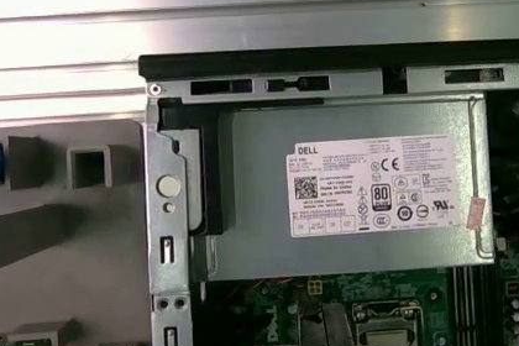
> How wide do my fingers need to spread to hold the white sticker seen at (384, 183)? No need to be exact. Use a full sentence.
The white sticker seen at (384, 183) is roughly 4 centimetres across.
> How long would the white sticker seen at (384, 183) be if I held it up to a ruler? No need to be exact. Use a full sentence.
The longest measurement of the white sticker seen at (384, 183) is around 8 centimetres.
> depth of the white sticker seen at (384, 183)
No need to be exact. Use a full sentence.
The white sticker seen at (384, 183) appears at a camera distance of 22 centimetres.
